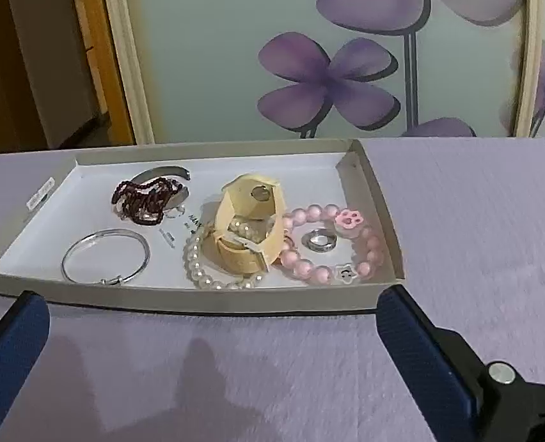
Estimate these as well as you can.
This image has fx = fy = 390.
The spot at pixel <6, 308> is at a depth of 239 millimeters.
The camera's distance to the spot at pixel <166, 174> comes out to 379 millimeters.
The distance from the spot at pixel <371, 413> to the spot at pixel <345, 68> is 650 millimeters.
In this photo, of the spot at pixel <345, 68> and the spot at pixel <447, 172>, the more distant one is the spot at pixel <345, 68>.
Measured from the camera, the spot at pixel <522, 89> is 674 millimeters away.
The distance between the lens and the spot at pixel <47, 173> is 412 millimeters.
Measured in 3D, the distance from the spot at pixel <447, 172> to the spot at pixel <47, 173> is 443 millimeters.
